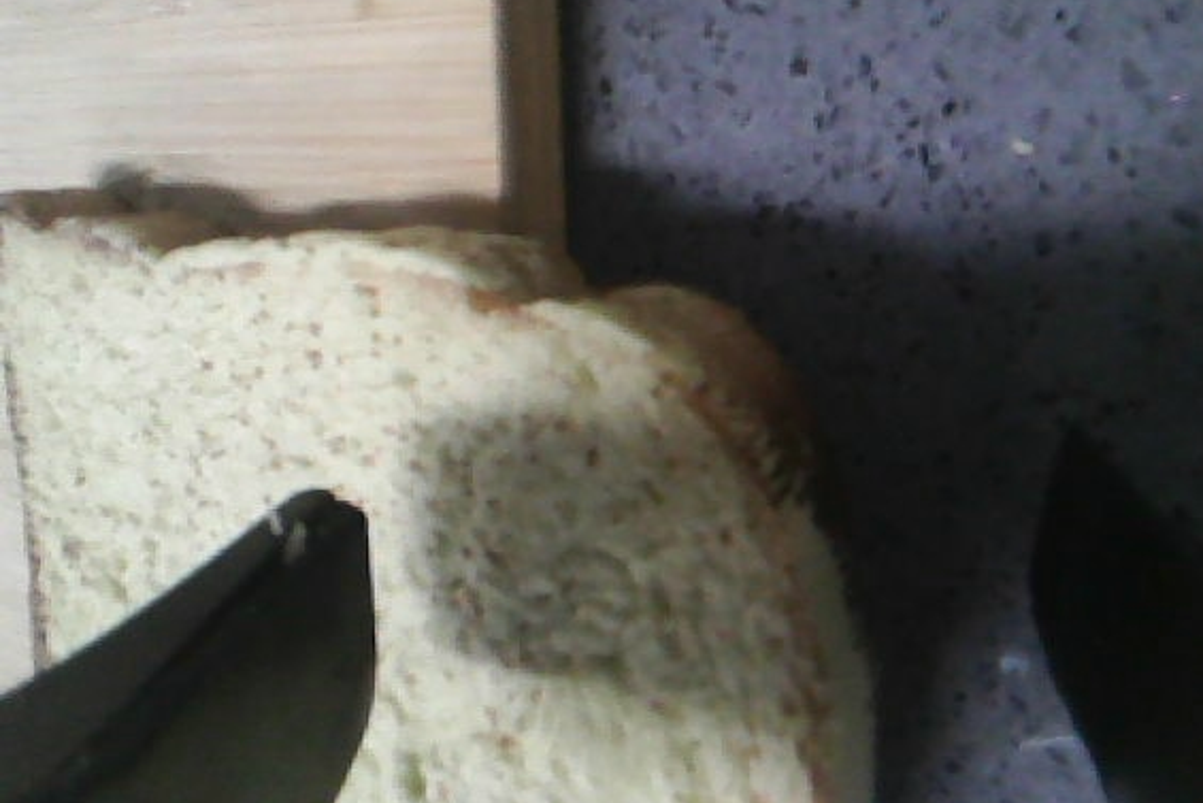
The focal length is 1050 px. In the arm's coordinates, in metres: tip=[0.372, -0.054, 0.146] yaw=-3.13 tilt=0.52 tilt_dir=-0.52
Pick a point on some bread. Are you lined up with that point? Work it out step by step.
Bread: pixel (612, 616)
Spot straight below the gripper: (703, 558)
Gap right in the picture ≈ -0.012 m
Gap up in the picture ≈ -0.009 m
Picture right, in the arm's axes = (cos(yaw), sin(yaw)) = (cos(-3.13), sin(-3.13)) = (-1.000, -0.012)
Picture up, in the arm's axes = (-sin(yaw), cos(yaw)) = (0.012, -1.000)
Move = gap right × picture right + gap up × picture up = -0.012 × (-1.000, -0.012) + (-0.009) × (0.012, -1.000) = (0.012, 0.009) m
New position = tip + move = (0.372, -0.054) + (0.012, 0.009) = (0.384, -0.045) m
Length of the move = √(0.012² + 0.009²) = 0.015 m
Lined up (within 0.02 m)? 0.015 < 0.02, so yes
